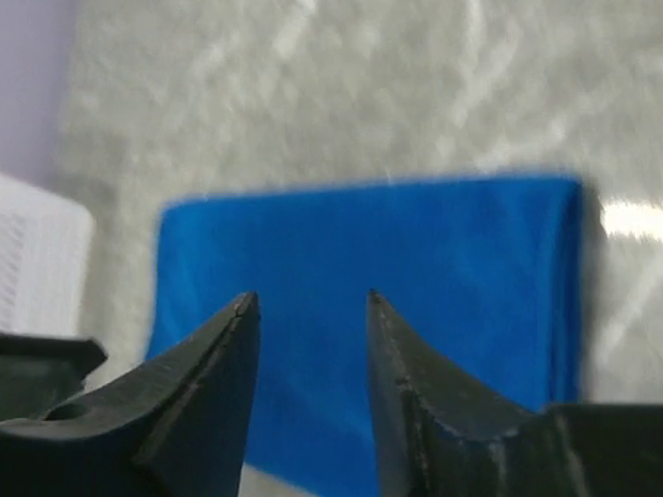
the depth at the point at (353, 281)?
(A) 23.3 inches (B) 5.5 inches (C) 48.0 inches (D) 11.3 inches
(D)
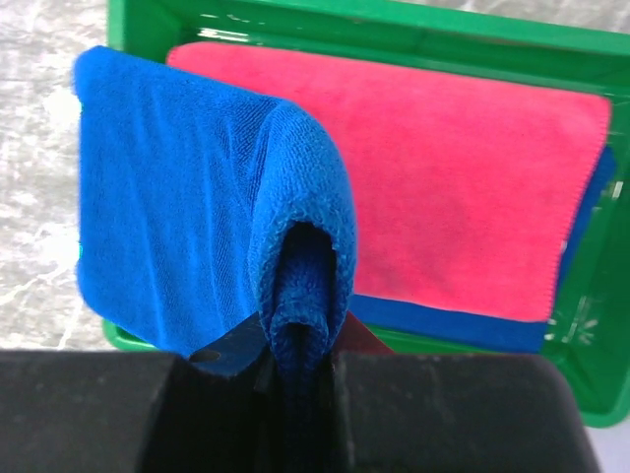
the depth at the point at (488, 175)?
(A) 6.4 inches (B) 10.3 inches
(B)
